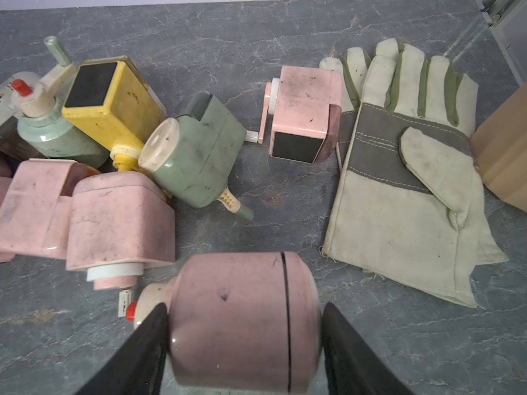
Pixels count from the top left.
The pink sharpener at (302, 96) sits 20.7 centimetres from the camera.
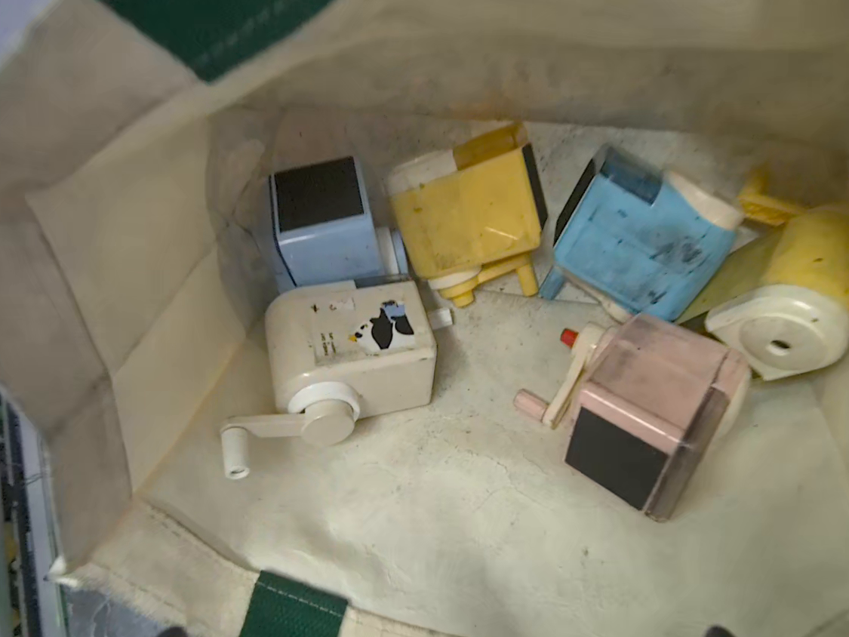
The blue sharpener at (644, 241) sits 25.7 centimetres from the camera.
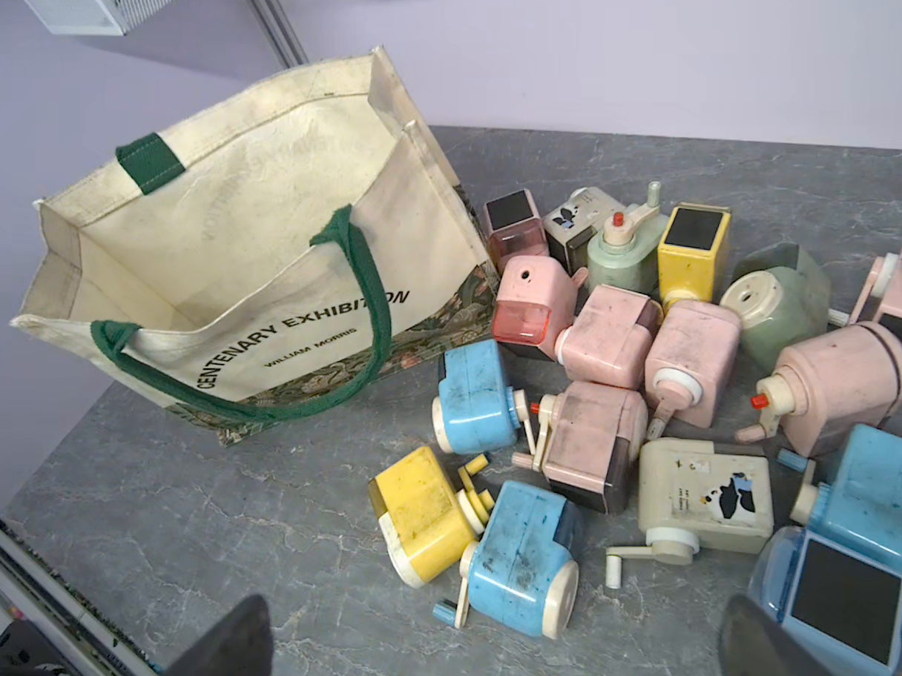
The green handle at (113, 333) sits 31.6 centimetres from the camera.
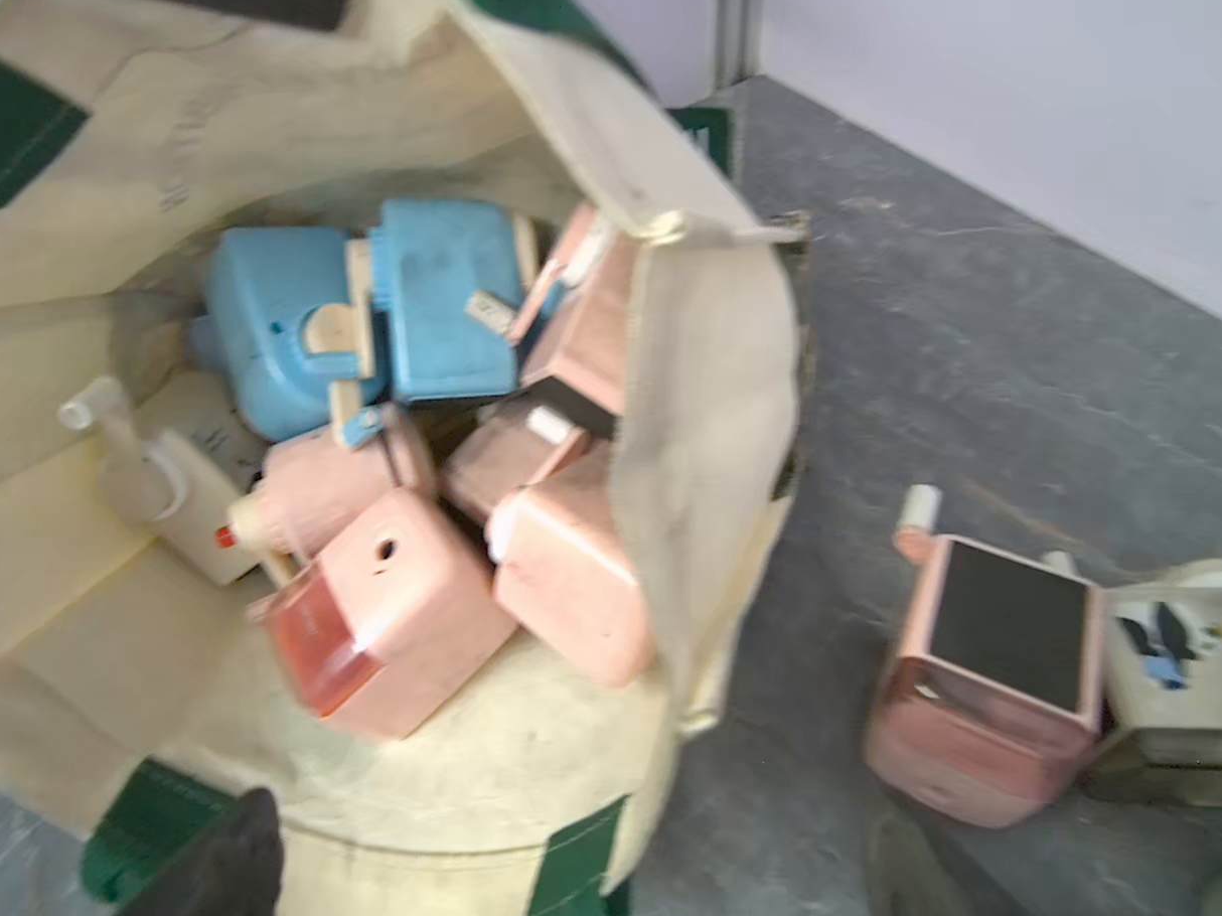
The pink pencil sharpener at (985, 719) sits 20.9 centimetres from the camera.
